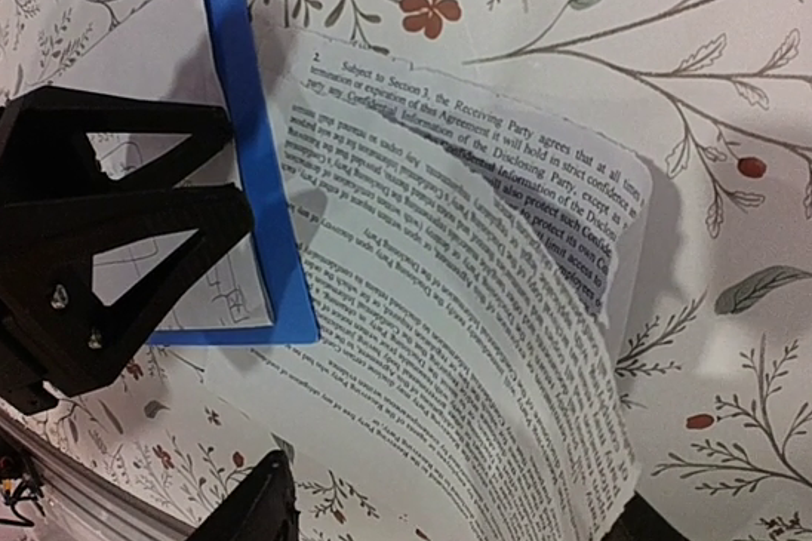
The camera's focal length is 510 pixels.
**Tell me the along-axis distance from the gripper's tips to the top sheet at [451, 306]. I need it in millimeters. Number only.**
59

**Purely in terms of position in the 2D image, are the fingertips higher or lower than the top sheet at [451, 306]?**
Lower

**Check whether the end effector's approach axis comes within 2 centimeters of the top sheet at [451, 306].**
Yes

